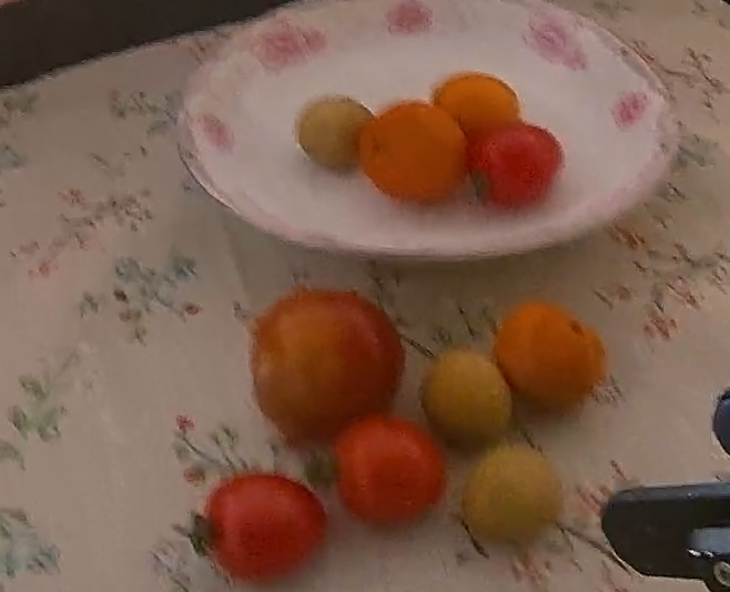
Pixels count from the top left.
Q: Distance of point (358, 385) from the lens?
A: About 223 millimeters
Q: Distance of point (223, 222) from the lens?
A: About 309 millimeters
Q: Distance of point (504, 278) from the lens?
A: About 279 millimeters
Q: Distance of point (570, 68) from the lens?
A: About 341 millimeters
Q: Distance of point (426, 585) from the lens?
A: About 207 millimeters
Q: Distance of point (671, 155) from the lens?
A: About 271 millimeters
